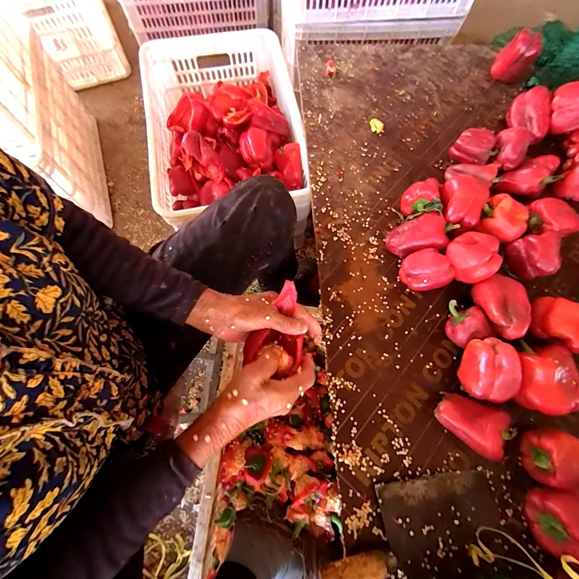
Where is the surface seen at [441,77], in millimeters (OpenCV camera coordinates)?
(353, -492, 634)

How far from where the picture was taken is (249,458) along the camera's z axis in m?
0.437

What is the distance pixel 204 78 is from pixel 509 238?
2.700 feet

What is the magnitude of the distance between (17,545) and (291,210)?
1.339 feet

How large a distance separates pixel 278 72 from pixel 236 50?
117mm

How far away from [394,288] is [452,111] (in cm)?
45.2

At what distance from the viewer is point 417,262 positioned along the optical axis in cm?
43.0

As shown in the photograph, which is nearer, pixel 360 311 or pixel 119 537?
pixel 119 537

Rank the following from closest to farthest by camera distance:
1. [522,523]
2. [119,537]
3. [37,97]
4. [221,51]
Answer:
[119,537], [522,523], [37,97], [221,51]

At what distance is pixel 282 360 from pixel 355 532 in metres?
0.252

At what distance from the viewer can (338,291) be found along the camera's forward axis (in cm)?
46.9

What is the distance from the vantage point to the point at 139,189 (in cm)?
81.8

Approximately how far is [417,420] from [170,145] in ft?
2.504

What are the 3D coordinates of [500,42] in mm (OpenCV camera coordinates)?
(519, -606, 672)

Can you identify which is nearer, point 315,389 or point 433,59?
point 315,389

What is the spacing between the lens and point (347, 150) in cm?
56.2

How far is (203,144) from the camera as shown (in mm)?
573

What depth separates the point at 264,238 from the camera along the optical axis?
0.415m

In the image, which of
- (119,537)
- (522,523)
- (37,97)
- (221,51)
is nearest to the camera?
(119,537)

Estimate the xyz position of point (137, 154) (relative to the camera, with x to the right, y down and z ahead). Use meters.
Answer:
(-0.473, -0.419, 0.852)

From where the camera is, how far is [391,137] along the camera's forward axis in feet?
1.888

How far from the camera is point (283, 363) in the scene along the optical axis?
0.311m

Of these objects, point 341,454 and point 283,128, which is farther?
point 283,128
